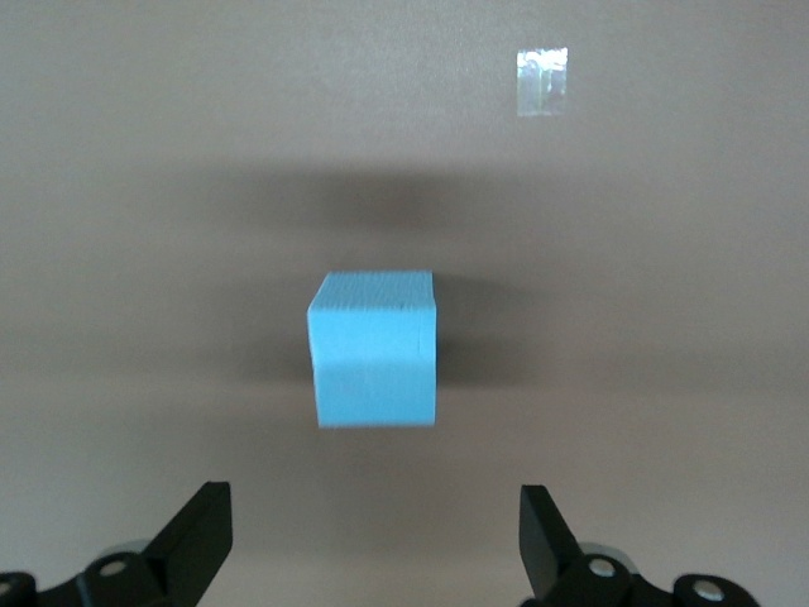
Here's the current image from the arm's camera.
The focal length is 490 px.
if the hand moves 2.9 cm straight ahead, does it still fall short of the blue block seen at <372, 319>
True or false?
True.
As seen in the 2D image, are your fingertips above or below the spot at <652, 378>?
Below.
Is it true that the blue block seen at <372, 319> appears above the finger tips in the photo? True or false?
True.
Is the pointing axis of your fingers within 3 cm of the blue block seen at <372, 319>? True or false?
False.
